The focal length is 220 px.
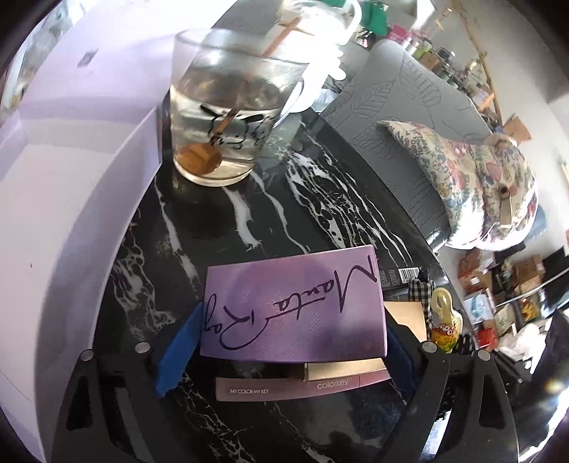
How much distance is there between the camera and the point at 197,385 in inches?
3.88

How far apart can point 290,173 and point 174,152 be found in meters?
0.111

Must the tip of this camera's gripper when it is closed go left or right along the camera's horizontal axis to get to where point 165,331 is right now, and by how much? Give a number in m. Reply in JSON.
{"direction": "left", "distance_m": 0.050}

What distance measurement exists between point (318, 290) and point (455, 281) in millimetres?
2109

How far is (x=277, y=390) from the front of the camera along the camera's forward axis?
103mm

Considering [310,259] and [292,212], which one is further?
[292,212]

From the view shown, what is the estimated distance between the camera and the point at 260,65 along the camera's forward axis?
0.261 feet

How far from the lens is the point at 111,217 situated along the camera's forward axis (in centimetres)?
9.7

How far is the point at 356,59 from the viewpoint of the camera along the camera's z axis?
1.589 feet

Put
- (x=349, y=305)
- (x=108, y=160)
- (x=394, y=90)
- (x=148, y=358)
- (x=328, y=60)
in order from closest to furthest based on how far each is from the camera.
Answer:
(x=148, y=358), (x=349, y=305), (x=108, y=160), (x=328, y=60), (x=394, y=90)

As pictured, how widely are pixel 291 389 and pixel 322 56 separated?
31.5cm

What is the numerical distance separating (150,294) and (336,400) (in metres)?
0.143

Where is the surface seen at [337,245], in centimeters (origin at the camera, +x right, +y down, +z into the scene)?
(4.7, 0.4, 18.4)

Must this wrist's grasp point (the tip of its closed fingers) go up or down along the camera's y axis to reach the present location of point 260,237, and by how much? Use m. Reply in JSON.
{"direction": "up", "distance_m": 0.038}

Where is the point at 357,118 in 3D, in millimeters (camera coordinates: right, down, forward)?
(162, -268, 405)

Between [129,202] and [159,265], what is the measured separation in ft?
0.155

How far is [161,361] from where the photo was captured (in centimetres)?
6.1

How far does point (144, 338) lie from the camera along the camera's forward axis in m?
0.099

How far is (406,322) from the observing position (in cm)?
12.3

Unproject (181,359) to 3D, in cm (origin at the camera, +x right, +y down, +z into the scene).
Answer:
(-4.3, 5.0, 7.5)

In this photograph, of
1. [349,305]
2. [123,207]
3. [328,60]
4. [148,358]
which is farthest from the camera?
[328,60]

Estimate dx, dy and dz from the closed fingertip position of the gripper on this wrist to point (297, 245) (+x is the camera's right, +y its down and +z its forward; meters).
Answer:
(0.011, -0.031, 0.039)

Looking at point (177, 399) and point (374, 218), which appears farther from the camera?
point (374, 218)

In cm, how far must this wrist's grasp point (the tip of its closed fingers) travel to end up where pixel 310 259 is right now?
4.3

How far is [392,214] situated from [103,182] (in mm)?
277

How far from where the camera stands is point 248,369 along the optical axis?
0.114 m

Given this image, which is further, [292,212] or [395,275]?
[292,212]
